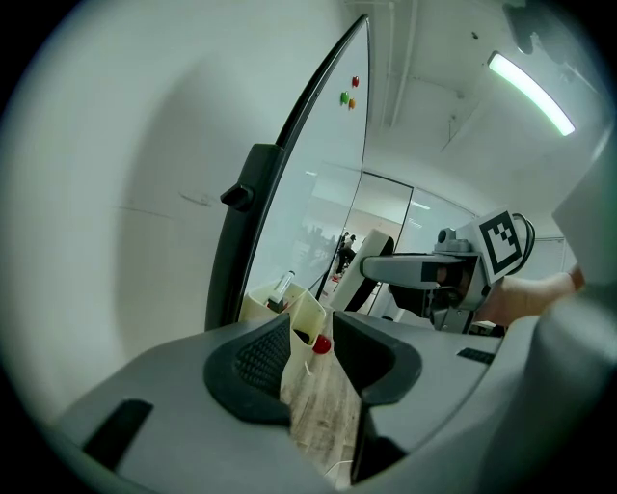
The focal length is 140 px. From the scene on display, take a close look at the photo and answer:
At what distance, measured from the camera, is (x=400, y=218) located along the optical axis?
2.584 meters

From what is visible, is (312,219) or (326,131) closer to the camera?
(326,131)

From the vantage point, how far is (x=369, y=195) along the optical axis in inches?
105.12

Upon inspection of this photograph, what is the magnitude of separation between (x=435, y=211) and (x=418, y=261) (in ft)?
8.439

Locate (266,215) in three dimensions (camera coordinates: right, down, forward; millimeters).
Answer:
(-46, -31, 154)

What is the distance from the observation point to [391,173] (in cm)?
202.2

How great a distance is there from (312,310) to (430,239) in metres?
2.457

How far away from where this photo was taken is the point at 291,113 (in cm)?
13.6

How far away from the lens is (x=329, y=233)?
0.630 m

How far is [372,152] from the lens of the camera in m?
2.123

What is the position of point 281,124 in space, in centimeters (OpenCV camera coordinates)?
(-3.1, -13.7, 13.9)

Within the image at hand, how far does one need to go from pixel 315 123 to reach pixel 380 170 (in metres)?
2.442

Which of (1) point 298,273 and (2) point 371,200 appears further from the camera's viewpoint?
(2) point 371,200

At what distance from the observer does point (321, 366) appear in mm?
1082

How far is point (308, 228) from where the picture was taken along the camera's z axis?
0.332 m

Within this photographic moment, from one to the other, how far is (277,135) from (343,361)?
217 millimetres

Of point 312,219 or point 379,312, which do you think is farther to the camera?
point 379,312

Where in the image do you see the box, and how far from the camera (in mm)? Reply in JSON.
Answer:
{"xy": [303, 322], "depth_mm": 260}
